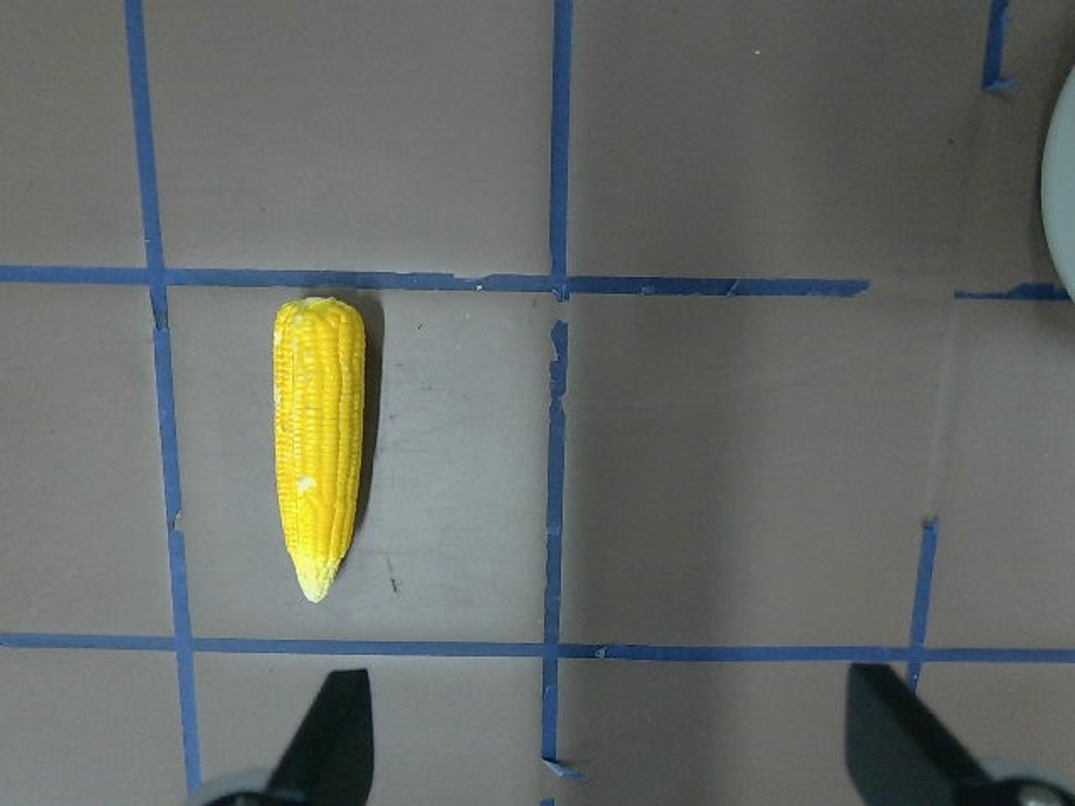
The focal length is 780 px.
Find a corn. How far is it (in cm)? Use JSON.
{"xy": [319, 336], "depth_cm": 42.3}
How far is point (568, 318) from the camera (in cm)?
46.5
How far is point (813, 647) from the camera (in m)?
0.510
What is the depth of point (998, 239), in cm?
45.6
